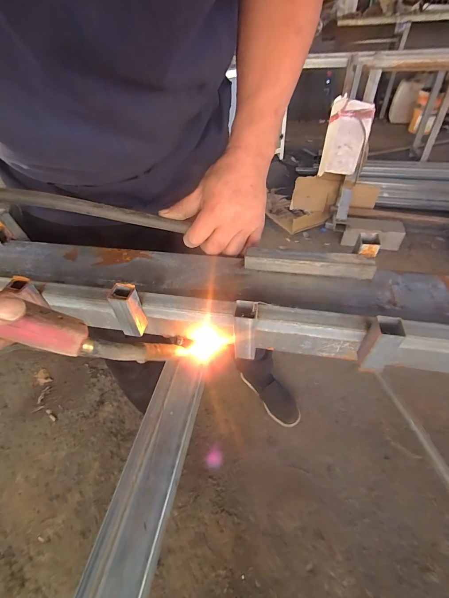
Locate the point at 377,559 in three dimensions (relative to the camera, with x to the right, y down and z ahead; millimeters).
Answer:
(375, 639, 700)

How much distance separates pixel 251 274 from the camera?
13.19 inches

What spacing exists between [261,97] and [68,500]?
1060mm

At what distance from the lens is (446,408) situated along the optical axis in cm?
91.6

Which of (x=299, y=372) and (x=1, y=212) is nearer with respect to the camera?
(x=1, y=212)

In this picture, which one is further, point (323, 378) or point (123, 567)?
point (323, 378)

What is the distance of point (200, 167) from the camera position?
1.496ft

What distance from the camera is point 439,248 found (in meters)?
1.530

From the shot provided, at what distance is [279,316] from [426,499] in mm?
884

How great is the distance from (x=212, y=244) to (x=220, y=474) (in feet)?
2.561

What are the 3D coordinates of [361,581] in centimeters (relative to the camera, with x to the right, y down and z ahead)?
(32.5, 66.9, 67.6)

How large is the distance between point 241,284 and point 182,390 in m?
0.140

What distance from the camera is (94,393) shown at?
1.059m

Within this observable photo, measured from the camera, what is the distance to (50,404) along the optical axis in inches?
42.35

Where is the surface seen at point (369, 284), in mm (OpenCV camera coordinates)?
(159, -16, 313)

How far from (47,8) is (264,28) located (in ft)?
0.784

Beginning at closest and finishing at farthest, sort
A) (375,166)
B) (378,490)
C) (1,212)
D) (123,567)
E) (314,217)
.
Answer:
(123,567), (1,212), (378,490), (314,217), (375,166)

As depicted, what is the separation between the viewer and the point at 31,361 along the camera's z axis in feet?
3.998

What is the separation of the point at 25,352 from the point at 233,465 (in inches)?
39.87

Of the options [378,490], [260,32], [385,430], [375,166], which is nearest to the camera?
[260,32]

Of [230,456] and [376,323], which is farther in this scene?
[230,456]

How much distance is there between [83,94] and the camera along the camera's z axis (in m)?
0.213

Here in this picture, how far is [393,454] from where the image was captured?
34.23 inches
